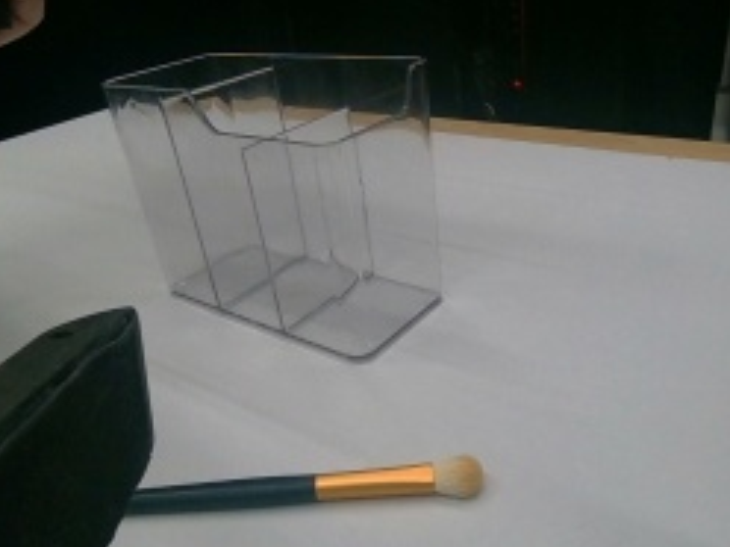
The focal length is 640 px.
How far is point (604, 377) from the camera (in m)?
0.223
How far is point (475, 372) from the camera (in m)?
0.234
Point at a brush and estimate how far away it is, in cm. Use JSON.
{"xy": [448, 477], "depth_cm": 18.1}
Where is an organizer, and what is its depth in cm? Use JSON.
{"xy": [275, 142], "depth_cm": 21.3}
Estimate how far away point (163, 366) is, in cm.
25.9
